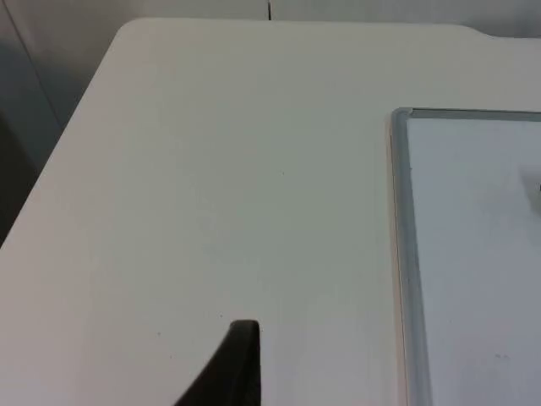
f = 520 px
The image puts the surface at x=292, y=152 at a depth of 55.4 cm.
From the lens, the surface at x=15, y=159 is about 100.3 cm away.
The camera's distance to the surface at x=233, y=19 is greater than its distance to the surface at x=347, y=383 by 35.7 cm.
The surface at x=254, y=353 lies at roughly 10.2 cm from the camera.
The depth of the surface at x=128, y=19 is 75.8 cm.
